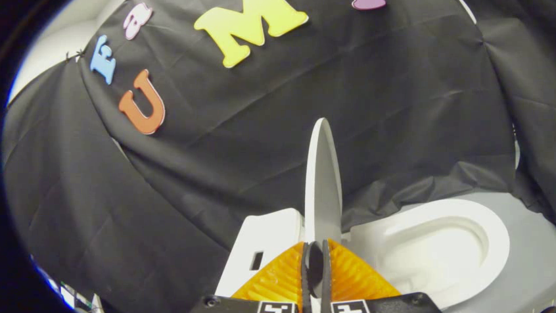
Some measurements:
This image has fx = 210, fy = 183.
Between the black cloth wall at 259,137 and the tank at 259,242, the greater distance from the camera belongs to the black cloth wall.
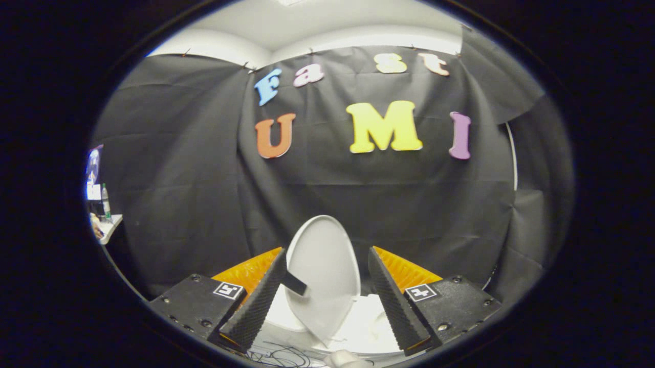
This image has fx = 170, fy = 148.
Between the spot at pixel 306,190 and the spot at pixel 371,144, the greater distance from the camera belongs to the spot at pixel 306,190.
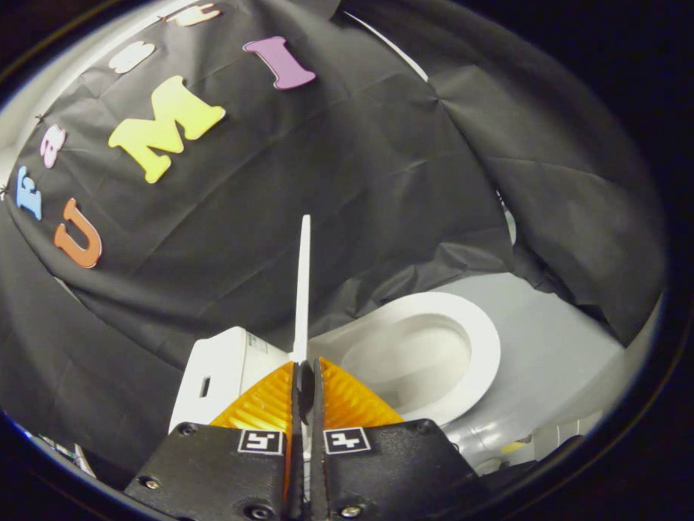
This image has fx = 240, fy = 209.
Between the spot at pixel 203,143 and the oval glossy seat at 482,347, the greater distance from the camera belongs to the spot at pixel 203,143.
